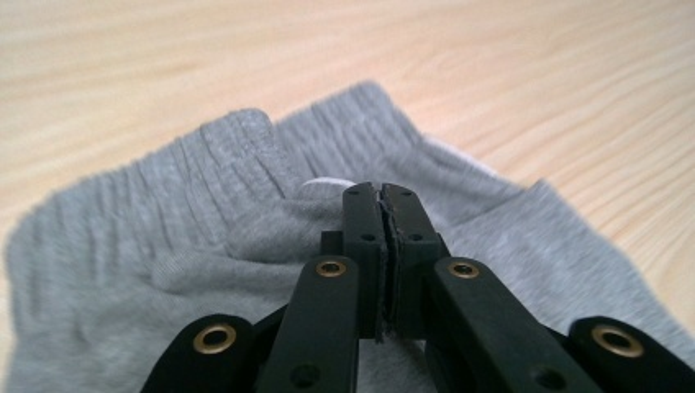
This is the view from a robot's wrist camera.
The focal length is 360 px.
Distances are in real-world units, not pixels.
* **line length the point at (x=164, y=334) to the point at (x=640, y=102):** 12 in
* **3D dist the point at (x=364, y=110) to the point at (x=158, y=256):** 5 in
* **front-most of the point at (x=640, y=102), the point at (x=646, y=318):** The point at (x=646, y=318)
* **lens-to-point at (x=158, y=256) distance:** 6 in
